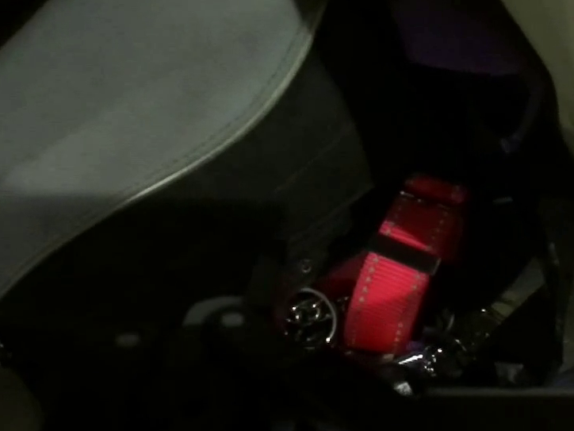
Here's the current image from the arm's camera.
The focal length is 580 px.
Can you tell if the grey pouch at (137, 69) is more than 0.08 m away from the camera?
yes
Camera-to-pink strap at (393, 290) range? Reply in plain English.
The distance from the camera to the pink strap at (393, 290) is 0.224 m.
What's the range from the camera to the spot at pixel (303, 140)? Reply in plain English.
From where the picture was taken, the spot at pixel (303, 140) is about 0.189 m away.
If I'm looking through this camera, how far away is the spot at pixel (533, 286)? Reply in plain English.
Relative to the camera, the spot at pixel (533, 286) sits at a depth of 0.265 m.
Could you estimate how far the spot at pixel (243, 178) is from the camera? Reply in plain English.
In camera coordinates, the spot at pixel (243, 178) has a depth of 0.189 m.
